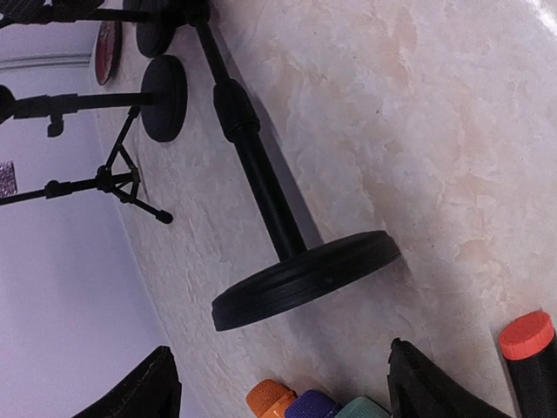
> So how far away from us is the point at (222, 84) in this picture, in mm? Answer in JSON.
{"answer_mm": 208}
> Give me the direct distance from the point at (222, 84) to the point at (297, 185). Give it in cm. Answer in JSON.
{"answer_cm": 9.4}
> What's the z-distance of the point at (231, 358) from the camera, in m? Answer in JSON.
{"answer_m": 0.372}
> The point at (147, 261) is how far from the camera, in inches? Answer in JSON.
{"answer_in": 20.4}
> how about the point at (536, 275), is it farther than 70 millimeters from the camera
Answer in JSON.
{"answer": true}
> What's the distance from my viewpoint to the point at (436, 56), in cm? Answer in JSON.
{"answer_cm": 14.2}
